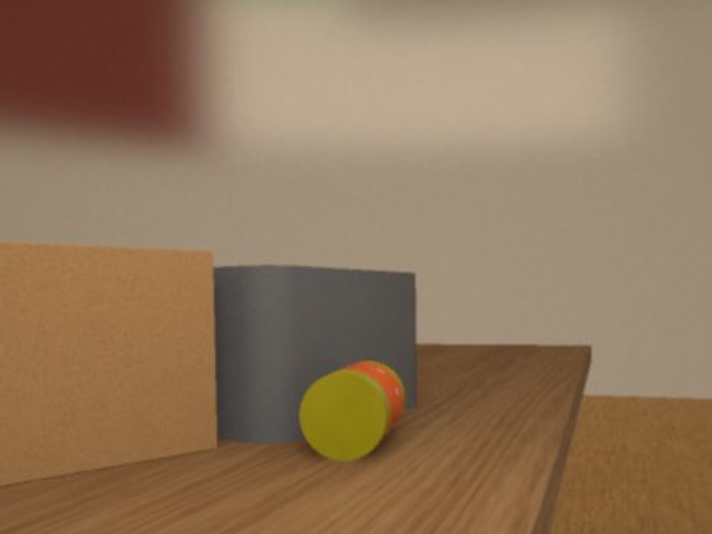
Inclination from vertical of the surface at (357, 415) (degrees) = 0
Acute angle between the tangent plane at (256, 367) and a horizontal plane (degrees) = 90
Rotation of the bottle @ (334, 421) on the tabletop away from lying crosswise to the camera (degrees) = 77
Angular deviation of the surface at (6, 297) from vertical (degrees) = 0
